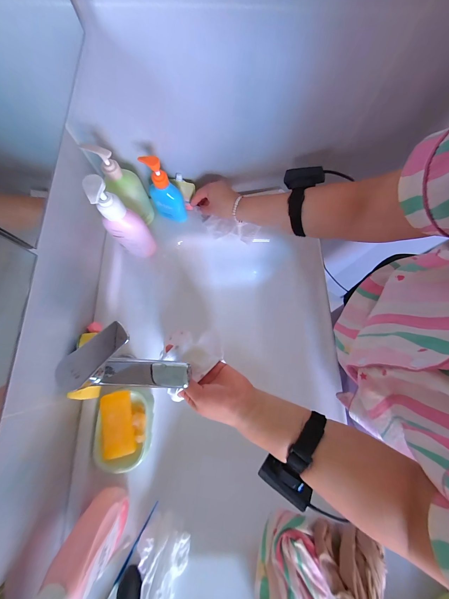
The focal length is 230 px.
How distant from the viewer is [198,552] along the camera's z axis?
42.8 centimetres

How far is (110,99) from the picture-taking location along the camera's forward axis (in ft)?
1.183

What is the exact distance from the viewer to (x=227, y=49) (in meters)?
0.295

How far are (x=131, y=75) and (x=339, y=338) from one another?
0.567 metres

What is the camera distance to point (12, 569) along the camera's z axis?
322mm

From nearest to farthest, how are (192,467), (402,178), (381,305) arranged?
(402,178) < (381,305) < (192,467)

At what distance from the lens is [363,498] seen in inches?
10.59

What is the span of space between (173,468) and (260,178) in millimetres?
659

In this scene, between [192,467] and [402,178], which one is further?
[192,467]

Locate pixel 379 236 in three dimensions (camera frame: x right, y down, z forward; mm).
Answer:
(240, -101, 346)

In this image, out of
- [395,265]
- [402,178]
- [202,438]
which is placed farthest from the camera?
[202,438]

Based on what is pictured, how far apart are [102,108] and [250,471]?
751 millimetres

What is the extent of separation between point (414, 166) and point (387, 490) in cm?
36.1

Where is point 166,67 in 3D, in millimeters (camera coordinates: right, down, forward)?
(-83, -337, 318)

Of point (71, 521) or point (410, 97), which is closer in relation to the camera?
point (410, 97)

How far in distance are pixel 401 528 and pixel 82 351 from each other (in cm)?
40.8

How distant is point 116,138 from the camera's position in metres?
0.425

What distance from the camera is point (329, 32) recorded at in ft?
0.919

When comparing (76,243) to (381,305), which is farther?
(76,243)

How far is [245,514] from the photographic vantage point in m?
0.467

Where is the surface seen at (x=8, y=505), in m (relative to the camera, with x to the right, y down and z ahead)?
(-0.278, 0.262, 0.328)

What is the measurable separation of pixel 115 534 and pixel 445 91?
2.881ft

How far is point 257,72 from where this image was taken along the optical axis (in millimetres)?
325
